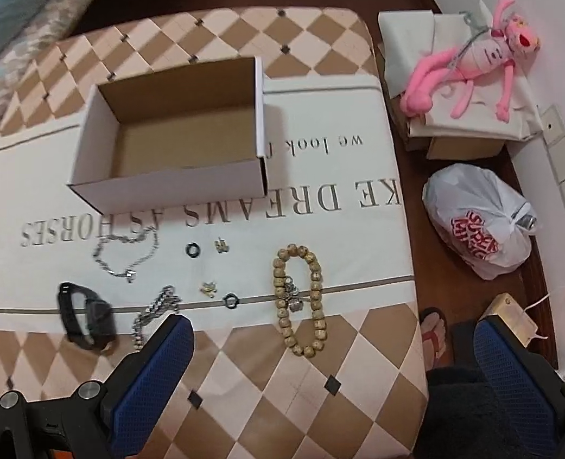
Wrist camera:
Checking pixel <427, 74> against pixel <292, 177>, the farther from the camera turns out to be pixel <427, 74>.
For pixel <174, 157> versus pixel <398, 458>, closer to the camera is pixel <398, 458>.
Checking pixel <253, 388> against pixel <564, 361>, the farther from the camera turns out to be pixel <564, 361>.
